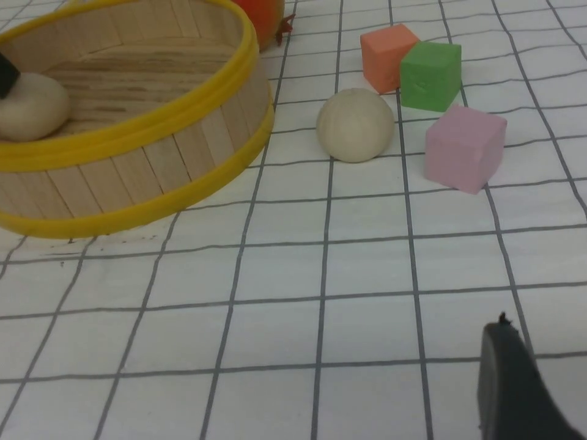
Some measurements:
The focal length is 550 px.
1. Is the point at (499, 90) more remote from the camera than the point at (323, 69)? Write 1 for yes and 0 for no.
0
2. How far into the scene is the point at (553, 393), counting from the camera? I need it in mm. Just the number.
220
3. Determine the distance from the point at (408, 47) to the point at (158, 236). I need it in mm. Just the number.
218
